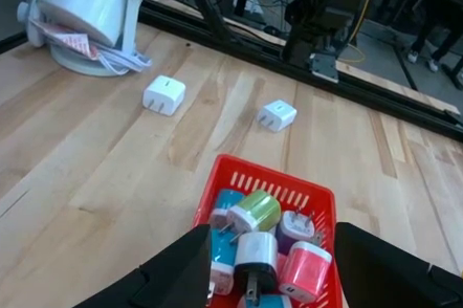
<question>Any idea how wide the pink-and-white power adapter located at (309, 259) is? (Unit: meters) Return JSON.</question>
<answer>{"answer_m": 0.029}</answer>
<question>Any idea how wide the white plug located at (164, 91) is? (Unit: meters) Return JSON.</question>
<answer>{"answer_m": 0.043}</answer>
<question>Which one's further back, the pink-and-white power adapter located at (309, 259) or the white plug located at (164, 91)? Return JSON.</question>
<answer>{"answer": "white plug"}</answer>
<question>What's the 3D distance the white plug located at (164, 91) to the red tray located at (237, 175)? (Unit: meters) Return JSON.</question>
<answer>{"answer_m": 0.173}</answer>
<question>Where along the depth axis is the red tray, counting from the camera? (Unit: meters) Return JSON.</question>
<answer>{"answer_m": 0.313}</answer>
